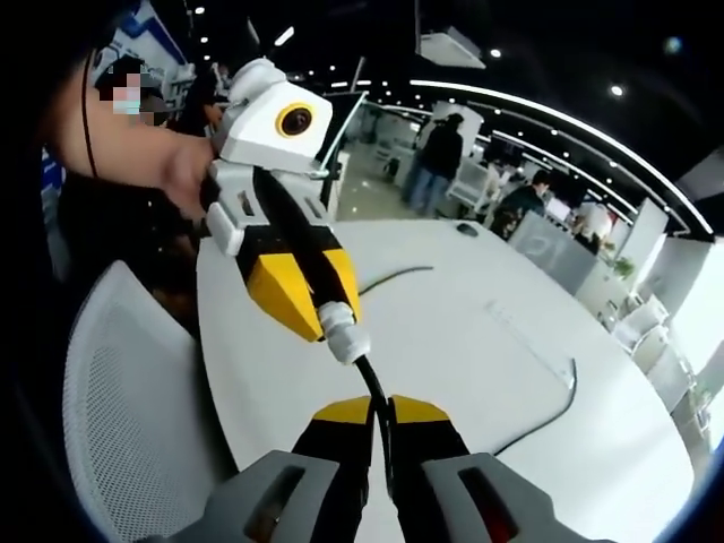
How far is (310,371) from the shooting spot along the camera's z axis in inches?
12.11

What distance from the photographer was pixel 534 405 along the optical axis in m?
0.325

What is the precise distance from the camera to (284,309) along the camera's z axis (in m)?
0.109

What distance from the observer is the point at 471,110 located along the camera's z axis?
389.7 cm

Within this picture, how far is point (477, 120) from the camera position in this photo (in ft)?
12.856

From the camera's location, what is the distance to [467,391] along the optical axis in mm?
336

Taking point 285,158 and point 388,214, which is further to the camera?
point 388,214

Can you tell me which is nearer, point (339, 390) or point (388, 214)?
point (339, 390)

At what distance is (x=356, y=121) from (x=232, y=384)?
17.624 feet

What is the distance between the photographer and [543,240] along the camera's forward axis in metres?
0.911

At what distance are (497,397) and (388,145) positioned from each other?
194.42 inches

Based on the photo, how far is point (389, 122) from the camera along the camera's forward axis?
4.238 metres

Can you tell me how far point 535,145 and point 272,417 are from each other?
5.828 meters

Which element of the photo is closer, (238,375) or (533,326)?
(238,375)

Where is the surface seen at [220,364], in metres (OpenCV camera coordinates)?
(-0.212, 0.116, 0.268)

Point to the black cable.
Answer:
(367, 376)

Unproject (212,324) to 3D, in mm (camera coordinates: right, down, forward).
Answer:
(-256, 68, 314)

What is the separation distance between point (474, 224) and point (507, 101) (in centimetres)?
423.3
